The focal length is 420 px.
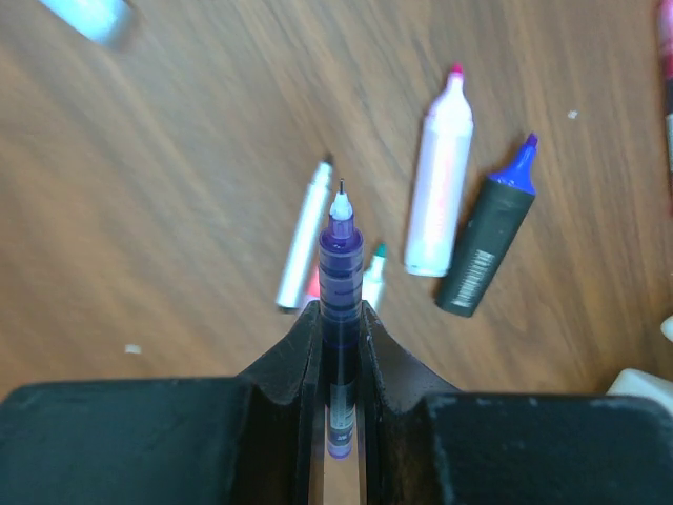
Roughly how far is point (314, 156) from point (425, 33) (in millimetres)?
78

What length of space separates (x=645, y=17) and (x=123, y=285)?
11.67 inches

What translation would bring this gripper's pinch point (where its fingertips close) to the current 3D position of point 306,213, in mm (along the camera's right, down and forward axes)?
(-18, -41, 63)

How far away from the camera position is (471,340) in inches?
9.61

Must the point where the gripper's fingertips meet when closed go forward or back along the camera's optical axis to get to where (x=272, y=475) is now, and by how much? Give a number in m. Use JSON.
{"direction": "back", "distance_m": 0.095}

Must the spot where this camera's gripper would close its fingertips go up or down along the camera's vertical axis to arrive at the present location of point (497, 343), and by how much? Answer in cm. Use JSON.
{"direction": "down", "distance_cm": 3.2}

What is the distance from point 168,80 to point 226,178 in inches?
2.05

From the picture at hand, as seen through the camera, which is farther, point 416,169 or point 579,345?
point 579,345

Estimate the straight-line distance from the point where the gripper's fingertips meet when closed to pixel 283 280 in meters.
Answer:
0.085

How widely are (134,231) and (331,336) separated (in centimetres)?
15.5

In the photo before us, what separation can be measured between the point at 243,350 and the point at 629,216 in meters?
0.229

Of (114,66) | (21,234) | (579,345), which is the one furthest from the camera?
(579,345)

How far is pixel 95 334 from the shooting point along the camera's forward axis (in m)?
0.233

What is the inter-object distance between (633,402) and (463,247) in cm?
18.7

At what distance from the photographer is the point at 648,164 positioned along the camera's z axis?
21.7 centimetres

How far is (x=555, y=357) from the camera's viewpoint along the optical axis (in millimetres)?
250

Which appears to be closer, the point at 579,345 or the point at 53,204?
the point at 53,204

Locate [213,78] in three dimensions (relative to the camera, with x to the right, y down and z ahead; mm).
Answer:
(-62, -86, 196)

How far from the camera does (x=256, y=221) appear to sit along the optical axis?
21.7cm

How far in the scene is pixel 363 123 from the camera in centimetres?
20.5

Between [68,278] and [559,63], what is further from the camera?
[68,278]

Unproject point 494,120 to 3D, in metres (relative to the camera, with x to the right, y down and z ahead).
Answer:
(0.076, -0.070, 0.207)

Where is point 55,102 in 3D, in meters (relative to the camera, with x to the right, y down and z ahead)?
(-0.139, -0.075, 0.196)

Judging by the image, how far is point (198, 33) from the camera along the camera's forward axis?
0.189 metres

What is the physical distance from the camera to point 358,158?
21.0 centimetres

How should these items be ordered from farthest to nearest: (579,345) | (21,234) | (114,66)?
1. (579,345)
2. (21,234)
3. (114,66)

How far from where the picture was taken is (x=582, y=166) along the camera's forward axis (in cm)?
21.6
